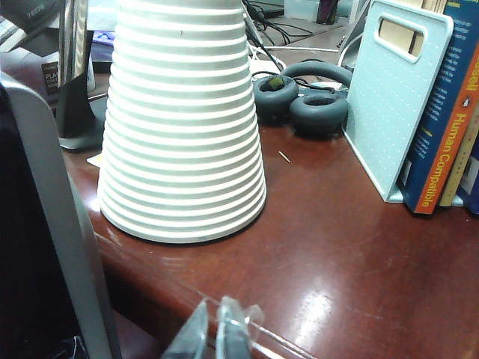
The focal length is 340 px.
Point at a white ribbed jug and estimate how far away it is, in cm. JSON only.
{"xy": [183, 120], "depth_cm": 25.7}
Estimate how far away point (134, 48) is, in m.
0.243
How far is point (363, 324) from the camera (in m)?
0.243
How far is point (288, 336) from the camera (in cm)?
23.2
